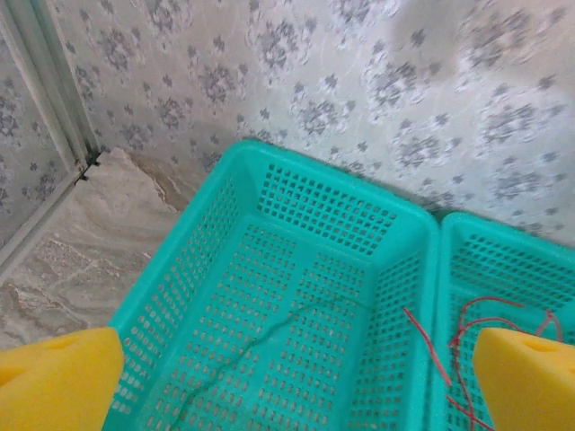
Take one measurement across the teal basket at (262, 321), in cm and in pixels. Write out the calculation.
Real size: about 27.9 cm
Opposite edges: (136, 283), (433, 301)
Size in the image = sqrt((433 - 136)^2 + (301 - 283)^2) = 298 px
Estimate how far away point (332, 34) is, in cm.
31.1
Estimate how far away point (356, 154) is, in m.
0.410
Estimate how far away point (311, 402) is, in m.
0.369
